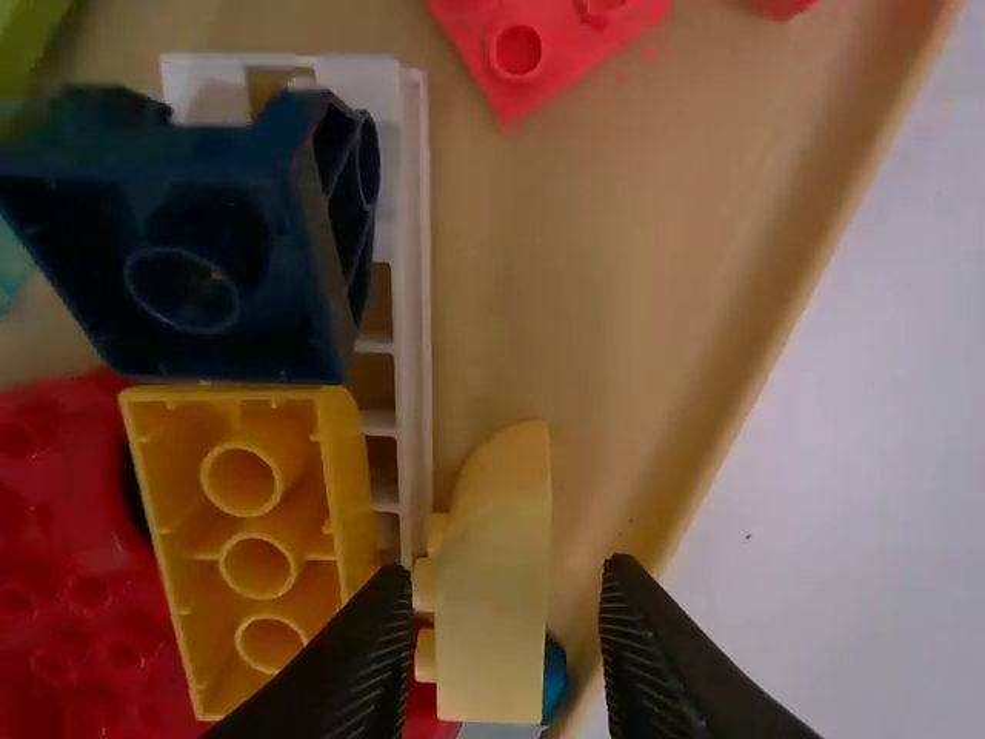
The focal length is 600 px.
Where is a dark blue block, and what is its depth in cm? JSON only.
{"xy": [207, 253], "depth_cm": 6.6}
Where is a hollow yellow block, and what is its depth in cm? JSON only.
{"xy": [251, 476], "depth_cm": 9.6}
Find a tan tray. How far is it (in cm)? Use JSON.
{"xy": [634, 245], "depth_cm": 11.4}
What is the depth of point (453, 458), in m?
0.130
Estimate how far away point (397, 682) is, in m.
0.085
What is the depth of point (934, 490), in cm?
13.1
